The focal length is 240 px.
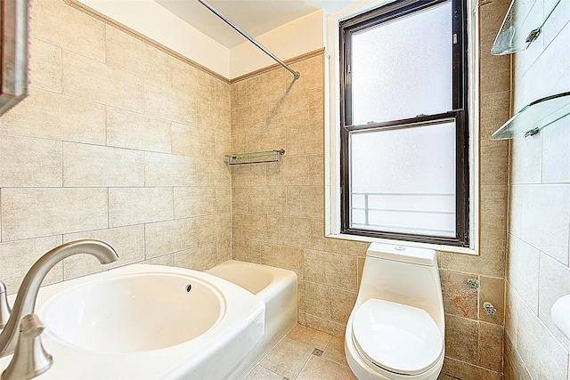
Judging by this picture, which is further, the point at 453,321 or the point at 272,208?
the point at 272,208

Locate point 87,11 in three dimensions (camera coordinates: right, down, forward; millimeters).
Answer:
(-1146, -1040, 1392)

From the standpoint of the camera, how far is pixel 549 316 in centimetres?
86

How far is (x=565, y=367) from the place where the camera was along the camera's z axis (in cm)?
75

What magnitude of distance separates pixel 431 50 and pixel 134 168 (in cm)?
217

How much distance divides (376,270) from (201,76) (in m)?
2.05

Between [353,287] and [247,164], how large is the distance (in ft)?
4.43

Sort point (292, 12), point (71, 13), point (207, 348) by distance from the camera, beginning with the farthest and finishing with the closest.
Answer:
point (292, 12), point (71, 13), point (207, 348)

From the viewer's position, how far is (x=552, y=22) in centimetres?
85

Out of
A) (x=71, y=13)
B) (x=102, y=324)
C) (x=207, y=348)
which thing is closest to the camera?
(x=207, y=348)

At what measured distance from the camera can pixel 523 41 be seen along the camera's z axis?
41.5 inches

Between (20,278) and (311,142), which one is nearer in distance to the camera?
(20,278)

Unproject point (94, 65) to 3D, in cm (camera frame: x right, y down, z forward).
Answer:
(-113, -74, 142)

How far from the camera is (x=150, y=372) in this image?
59cm

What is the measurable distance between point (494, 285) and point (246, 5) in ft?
8.08

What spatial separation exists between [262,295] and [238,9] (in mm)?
2132

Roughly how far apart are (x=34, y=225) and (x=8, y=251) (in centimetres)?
14

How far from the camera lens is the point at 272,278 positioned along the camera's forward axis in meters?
1.94

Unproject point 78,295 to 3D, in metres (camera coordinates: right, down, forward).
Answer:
(-0.93, 0.48, 1.08)

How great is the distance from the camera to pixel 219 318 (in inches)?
32.5

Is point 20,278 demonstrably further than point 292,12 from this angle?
No

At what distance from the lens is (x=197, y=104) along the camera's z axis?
2025 millimetres

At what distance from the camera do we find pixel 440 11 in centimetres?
161
